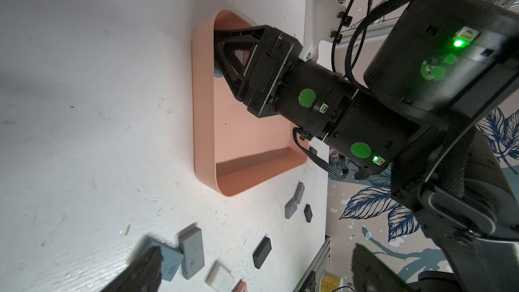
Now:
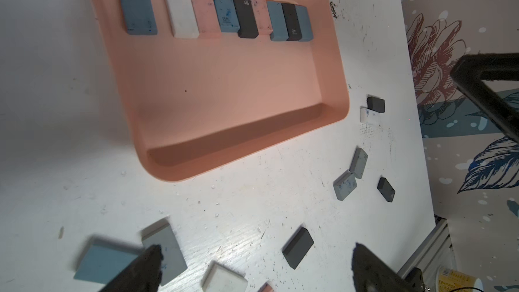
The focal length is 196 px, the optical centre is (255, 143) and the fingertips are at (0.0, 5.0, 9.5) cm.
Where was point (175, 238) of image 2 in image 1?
[202, 239]
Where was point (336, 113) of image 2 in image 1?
[299, 158]
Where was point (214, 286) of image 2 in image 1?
[217, 280]
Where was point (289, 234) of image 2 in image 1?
[258, 242]
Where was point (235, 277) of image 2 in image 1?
[228, 274]
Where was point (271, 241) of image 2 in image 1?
[248, 246]
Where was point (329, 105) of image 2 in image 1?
[293, 150]
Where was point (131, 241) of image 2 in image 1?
[171, 240]
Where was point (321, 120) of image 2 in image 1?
[288, 160]
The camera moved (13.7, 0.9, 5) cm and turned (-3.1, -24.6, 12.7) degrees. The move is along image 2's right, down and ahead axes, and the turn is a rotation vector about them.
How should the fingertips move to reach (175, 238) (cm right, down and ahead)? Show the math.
In image 1: (202, 239)
Lens distortion: small
With the camera's turn undone = (202, 239) rotated by (3.1, 24.6, -12.7) degrees = (308, 226)
Parallax in x = 308 − 175 = 133 px
Pixels from centre = 308 − 255 = 53 px
Depth = (focal length × move right − pixels from centre × move ahead) / parallax = (196 × 13.7 − 53 × 5) / 133 = (2685.2 − 265) / 133 = 2420.2 / 133 = 18.2 cm
Right of the camera ≈ -7.5 cm
Down from the camera ≈ 8.3 cm
Offset = (right, down, depth) − fingertips = (-7.5, 8.3, 18.2) − (0.0, 5.0, 9.5) = (-7.5, 3.3, 8.7) cm
Is that point where the fingertips would close? no
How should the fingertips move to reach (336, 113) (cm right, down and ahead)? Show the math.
In image 1: (299, 158)
Lens distortion: small
With the camera's turn undone = (299, 158) rotated by (3.1, 24.6, -12.7) degrees = (405, 126)
Parallax in x = 405 − 336 = 69 px
Pixels from centre = 405 − 255 = 150 px
Depth = (focal length × move right − pixels from centre × move ahead) / parallax = (196 × 13.7 − 150 × 5) / 69 = (2685.2 − 750) / 69 = 1935.2 / 69 = 28.0 cm
Right of the camera ≈ 11.6 cm
Down from the camera ≈ -4.0 cm
Offset = (right, down, depth) − fingertips = (11.6, -4.0, 28.0) − (0.0, 5.0, 9.5) = (11.6, -9.0, 18.5) cm
Is that point where the fingertips would close? no
